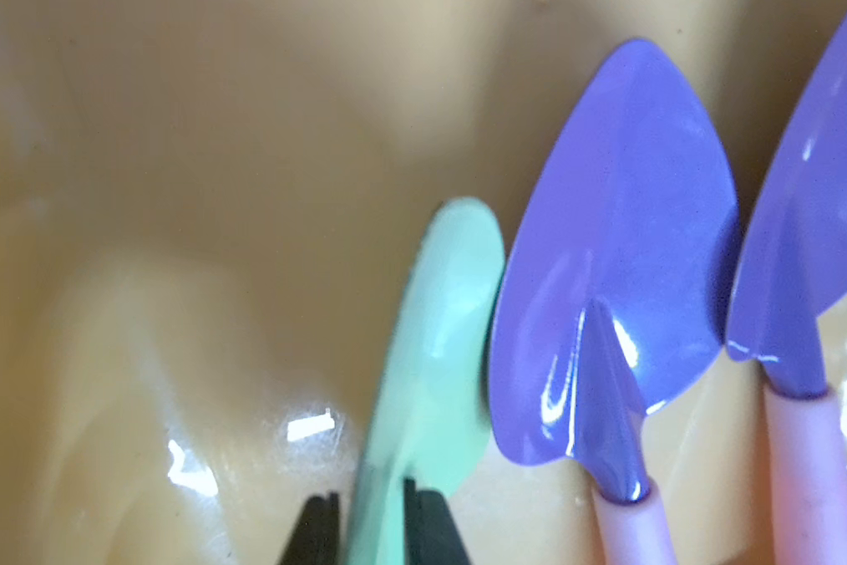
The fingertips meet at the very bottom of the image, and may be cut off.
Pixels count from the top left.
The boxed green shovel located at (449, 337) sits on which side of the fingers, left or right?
right

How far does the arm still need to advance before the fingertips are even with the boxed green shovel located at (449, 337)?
29 mm

